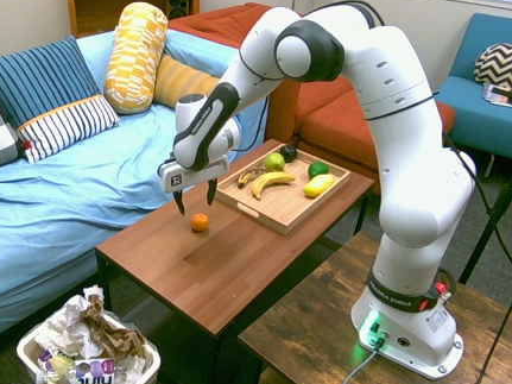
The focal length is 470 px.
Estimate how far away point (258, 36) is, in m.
0.883
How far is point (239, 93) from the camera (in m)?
0.954
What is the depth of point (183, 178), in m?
1.270
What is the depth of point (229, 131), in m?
1.125
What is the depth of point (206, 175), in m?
1.298
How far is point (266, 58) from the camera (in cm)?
89.2
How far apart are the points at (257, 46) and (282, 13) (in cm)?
7.2
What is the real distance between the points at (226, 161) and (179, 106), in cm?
22.6
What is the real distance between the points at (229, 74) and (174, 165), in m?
0.356
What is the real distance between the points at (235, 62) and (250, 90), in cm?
6.5
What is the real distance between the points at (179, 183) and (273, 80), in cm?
43.7
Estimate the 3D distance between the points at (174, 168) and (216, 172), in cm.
13.6
